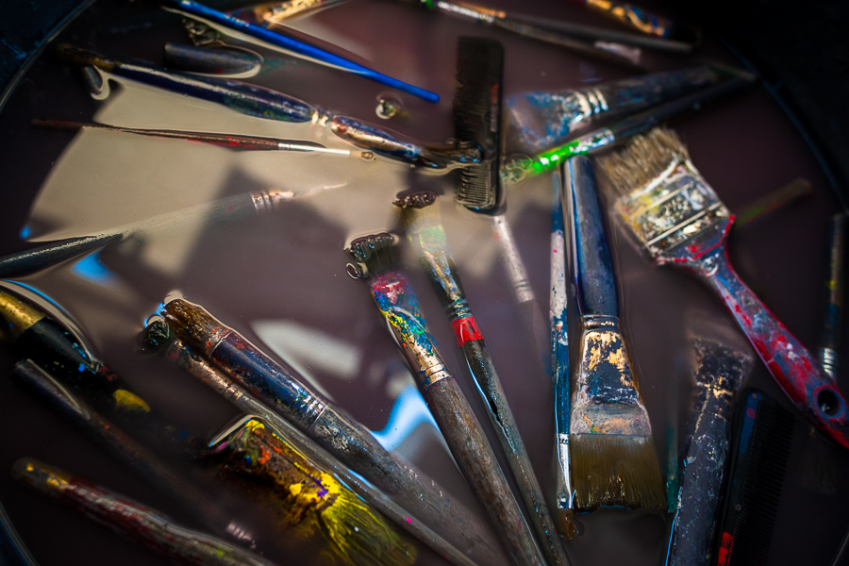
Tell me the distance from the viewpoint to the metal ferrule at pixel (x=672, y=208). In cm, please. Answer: 29.6
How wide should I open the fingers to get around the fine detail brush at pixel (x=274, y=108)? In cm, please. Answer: 1.3
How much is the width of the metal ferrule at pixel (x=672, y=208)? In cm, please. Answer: 3.6
